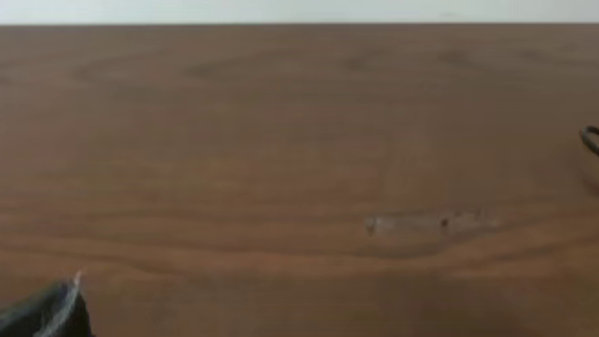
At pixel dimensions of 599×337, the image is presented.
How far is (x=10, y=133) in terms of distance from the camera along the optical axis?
18.38 inches

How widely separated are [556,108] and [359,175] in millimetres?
179

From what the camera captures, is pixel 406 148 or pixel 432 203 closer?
pixel 432 203

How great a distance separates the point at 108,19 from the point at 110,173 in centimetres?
28.6

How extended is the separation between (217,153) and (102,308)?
5.55 inches

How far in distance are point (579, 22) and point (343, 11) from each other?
0.820 ft

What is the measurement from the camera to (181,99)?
1.629 feet

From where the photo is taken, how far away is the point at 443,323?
297mm

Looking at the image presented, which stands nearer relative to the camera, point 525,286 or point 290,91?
point 525,286

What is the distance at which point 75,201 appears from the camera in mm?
396

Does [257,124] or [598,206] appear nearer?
[598,206]

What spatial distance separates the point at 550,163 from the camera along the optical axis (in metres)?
0.393

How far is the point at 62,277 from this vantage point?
34.4 cm

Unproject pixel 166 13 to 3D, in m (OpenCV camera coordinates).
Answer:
(-0.137, -0.163, 0.632)

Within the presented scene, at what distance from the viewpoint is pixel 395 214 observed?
1.193 feet

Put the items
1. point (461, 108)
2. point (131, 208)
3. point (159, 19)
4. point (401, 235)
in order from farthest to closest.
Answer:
1. point (159, 19)
2. point (461, 108)
3. point (131, 208)
4. point (401, 235)

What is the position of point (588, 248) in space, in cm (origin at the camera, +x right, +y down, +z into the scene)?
(16.8, 4.7, 32.8)

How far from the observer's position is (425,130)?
1.431 feet

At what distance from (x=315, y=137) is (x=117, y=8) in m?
0.316

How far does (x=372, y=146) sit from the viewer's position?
0.423 metres

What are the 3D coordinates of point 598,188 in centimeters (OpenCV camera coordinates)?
(19.6, 1.4, 36.8)

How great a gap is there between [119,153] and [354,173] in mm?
169

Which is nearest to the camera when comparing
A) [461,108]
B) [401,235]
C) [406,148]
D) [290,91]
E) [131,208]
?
[401,235]
